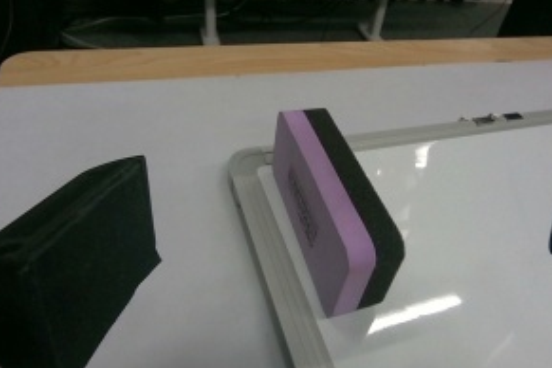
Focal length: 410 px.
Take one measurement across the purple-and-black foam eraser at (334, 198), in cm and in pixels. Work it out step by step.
Real span ~ 10.9 cm
Opposite edges: (302, 111), (373, 303)
Apparent span = sqrt((373 - 302)**2 + (303 - 111)**2) = 205 px
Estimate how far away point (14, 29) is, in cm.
115.7
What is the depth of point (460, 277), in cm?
22.7
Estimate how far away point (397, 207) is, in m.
0.259
